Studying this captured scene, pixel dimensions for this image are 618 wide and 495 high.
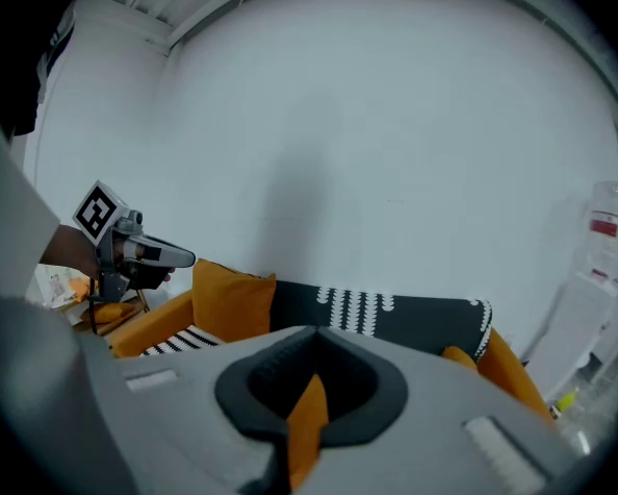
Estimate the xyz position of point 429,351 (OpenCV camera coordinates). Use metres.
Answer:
(0.488, 0.428, 0.473)

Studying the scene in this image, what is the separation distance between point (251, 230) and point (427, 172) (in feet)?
2.566

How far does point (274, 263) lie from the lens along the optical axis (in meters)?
0.746

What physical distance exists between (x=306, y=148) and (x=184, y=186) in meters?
0.862

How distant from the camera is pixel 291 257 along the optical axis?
0.707 metres

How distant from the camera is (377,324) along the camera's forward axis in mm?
554

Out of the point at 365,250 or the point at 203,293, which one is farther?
the point at 203,293

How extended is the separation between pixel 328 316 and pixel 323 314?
23mm

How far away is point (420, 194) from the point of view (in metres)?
0.471

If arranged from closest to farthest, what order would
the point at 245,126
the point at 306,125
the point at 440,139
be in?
the point at 440,139, the point at 306,125, the point at 245,126

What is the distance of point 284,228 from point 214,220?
0.453 meters

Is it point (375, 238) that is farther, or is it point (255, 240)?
point (255, 240)

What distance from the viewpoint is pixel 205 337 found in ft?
2.275

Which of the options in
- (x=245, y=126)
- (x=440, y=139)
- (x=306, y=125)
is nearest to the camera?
(x=440, y=139)

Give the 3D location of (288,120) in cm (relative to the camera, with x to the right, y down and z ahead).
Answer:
(-9.0, -53.5, 56.1)

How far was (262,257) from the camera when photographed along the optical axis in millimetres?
762

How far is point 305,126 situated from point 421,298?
0.843m

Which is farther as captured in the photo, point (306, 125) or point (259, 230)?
point (259, 230)

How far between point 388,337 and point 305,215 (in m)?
0.598

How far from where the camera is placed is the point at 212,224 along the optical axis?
83.4 centimetres

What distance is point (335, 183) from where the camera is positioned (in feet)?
1.863

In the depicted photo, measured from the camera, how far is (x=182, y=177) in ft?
2.797

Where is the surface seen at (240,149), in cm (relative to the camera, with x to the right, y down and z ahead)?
(-33.3, -47.3, 66.6)
